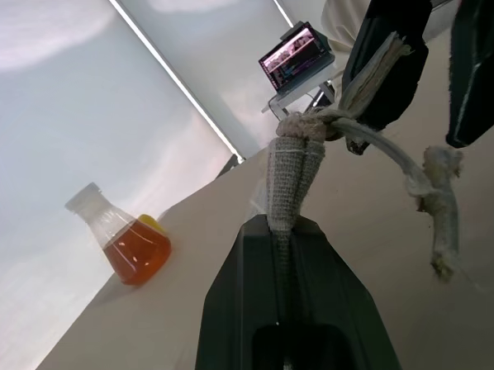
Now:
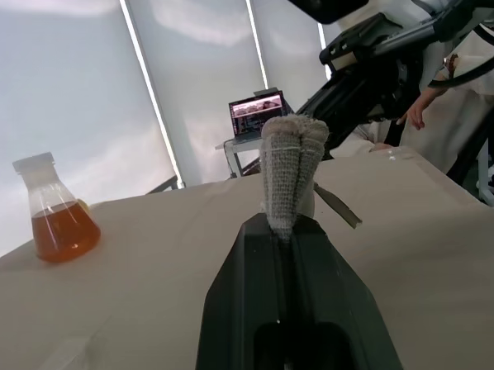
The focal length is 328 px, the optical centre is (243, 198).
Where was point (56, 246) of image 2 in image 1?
[134, 268]
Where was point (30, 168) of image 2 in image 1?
[82, 204]
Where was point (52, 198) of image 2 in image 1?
[112, 225]
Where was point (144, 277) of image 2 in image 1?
hidden
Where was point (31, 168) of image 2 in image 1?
[83, 204]
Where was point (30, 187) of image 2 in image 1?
[89, 222]
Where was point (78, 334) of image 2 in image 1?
[165, 362]
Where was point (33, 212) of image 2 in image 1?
[102, 244]
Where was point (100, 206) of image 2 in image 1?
[168, 213]
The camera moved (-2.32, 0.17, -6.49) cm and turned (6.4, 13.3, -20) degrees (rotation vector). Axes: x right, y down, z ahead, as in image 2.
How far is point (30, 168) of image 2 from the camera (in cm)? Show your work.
Match in image 1: (82, 204)
Lens distortion: small
With the camera's turn undone = (82, 204) rotated by (-6.4, -13.3, 20) degrees = (-22, 165)
Shift in x = -22 − 30 = -52 px
Pixels from centre = -22 − 243 = -265 px
Depth = (focal length × move right − pixels from centre × move ahead) ÷ shift = (328 × (-2.32) − (-265) × (-6.49)) ÷ (-52) = (-760.96 − 1719.85) ÷ (-52) = -2480.81 ÷ (-52) = 47.7 cm
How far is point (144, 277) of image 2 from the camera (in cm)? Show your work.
Match in image 1: hidden, so can't triangulate
Estimated depth ≈ 38.2 cm
